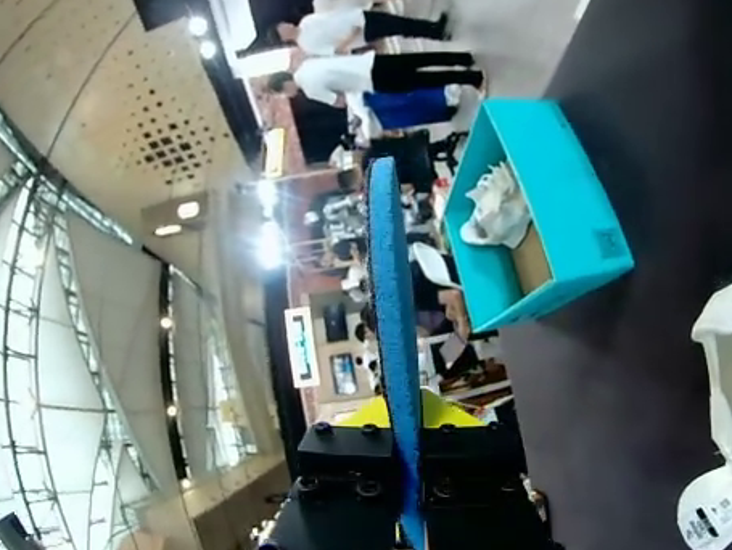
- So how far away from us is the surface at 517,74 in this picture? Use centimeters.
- It's roughly 167.4 centimeters from the lens.
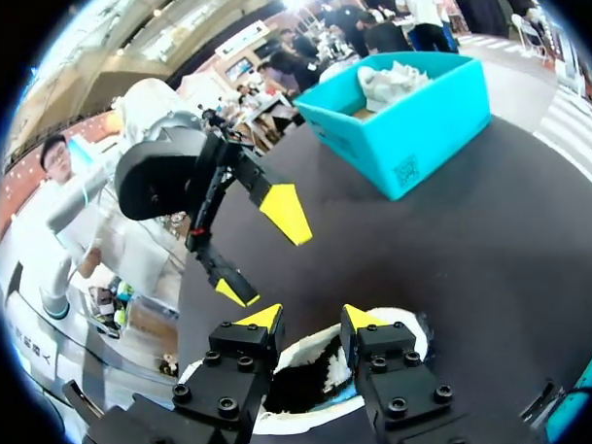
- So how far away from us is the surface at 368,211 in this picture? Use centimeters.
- It's roughly 31.7 centimeters from the lens.
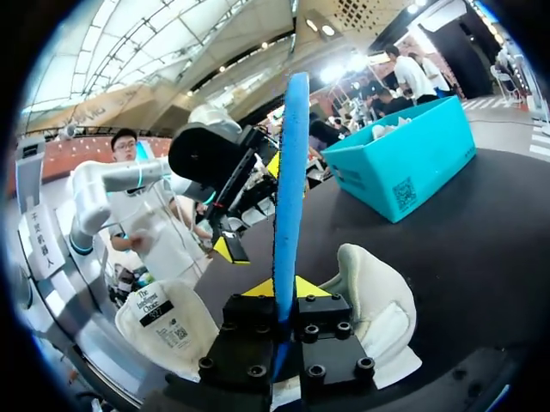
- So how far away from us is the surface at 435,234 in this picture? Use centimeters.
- It's roughly 18.7 centimeters from the lens.
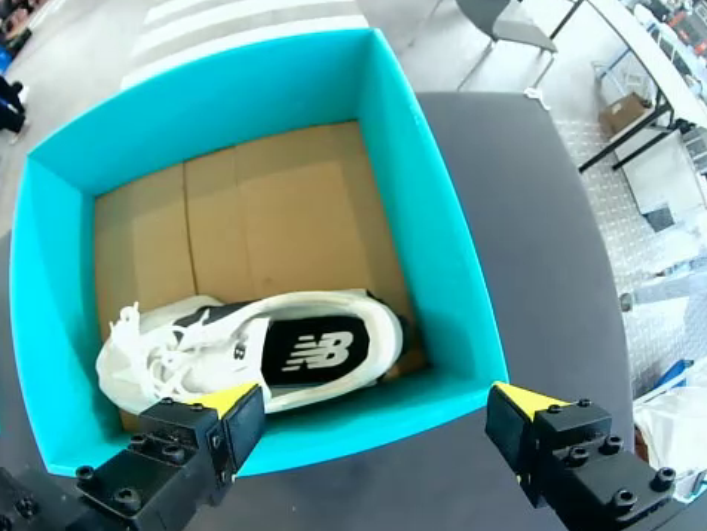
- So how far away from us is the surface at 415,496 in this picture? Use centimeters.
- It's roughly 26.5 centimeters from the lens.
